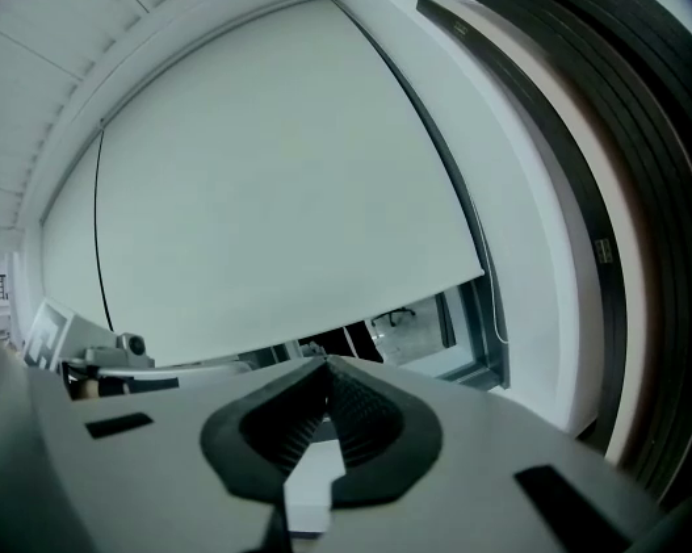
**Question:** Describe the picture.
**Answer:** A wide-angle view over a gripper with dark, ridged fingers shows a large pale blind covering most of a window, with white walls and ceiling around it.

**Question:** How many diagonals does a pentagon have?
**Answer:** A pentagon has five diagonals.

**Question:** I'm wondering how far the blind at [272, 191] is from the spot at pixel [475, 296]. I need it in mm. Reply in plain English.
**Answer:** Measured in 3D, the distance from the spot at pixel [475, 296] to the blind at [272, 191] is 888 mm.

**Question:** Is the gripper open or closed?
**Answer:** The gripper's dark fingers are closed at the tips.

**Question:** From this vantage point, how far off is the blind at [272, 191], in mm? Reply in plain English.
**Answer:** The z-distance from the camera to the blind at [272, 191] is 582 mm.

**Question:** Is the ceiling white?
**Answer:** Yes, it's whitish.

